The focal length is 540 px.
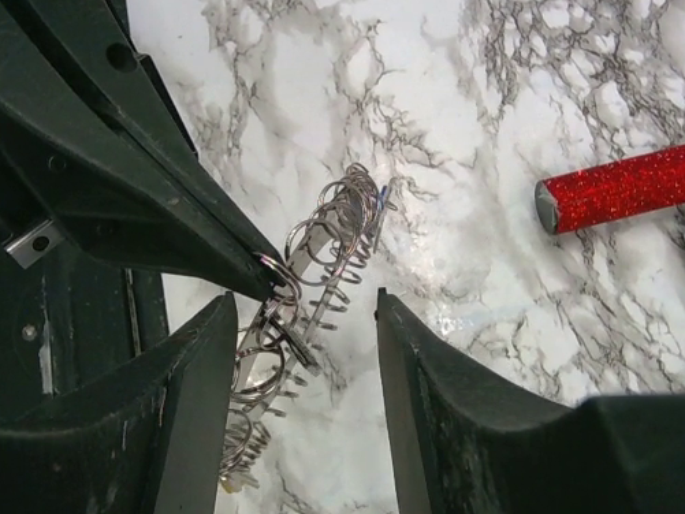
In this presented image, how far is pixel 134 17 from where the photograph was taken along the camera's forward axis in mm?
488

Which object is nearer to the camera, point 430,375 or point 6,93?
point 430,375

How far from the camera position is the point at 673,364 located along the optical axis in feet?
1.152

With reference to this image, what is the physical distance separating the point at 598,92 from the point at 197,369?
41.1 cm

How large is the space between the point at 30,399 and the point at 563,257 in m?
0.397

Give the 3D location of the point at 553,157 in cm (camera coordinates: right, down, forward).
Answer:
(15.7, -7.4, 40.1)

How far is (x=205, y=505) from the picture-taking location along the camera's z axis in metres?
0.108

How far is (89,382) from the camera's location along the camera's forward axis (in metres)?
0.390

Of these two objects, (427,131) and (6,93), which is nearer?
(6,93)

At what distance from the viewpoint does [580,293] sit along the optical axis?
370 mm

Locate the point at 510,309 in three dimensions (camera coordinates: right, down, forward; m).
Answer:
(0.115, 0.036, 0.372)

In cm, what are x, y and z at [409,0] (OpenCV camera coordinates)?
(5.8, -22.3, 45.7)

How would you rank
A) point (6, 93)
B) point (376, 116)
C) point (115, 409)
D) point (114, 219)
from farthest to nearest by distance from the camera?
point (376, 116) > point (114, 219) > point (6, 93) > point (115, 409)

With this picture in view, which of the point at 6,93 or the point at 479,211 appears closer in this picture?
the point at 6,93

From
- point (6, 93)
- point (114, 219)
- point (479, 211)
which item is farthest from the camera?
point (479, 211)

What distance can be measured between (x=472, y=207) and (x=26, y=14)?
1.033 ft

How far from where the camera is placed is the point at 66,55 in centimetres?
14.6

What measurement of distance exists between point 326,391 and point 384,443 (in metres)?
0.051

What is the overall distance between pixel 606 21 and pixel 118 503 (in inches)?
19.31

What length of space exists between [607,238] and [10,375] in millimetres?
447

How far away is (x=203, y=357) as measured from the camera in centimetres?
10.6

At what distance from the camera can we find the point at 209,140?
1.440 ft

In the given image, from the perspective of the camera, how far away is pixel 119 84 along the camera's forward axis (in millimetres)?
152
